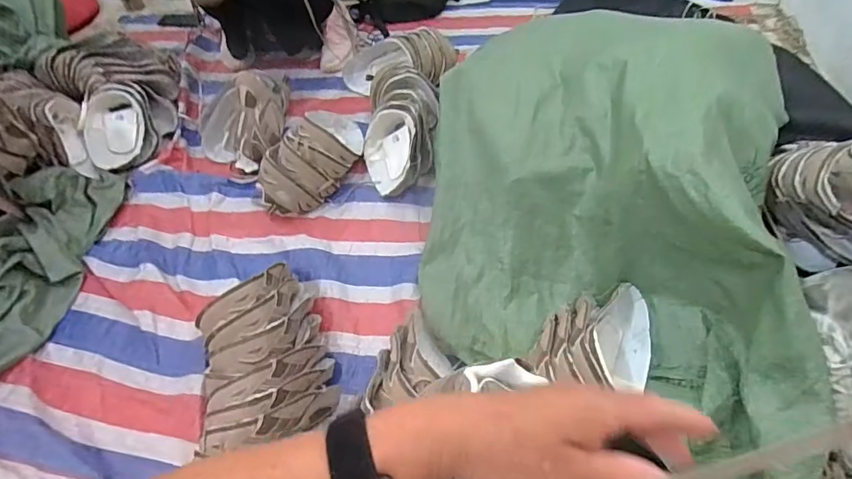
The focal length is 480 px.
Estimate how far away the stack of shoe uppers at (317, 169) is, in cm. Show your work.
Endpoints: (351, 118), (271, 211)
Physical span ≈ 29.8 cm
Apparent span = √((351 − 271)² + (211 − 118)²) = 123 px
Depth = focal length × physical span / apparent span = 480 × 29.8 / 123 = 116.3 cm
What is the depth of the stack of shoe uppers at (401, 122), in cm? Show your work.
Endpoints: (407, 65), (392, 196)
Physical span ≈ 33.3 cm
Apparent span = √((407 − 392)² + (196 − 65)²) = 132 px
Depth = focal length × physical span / apparent span = 480 × 33.3 / 132 = 121.1 cm
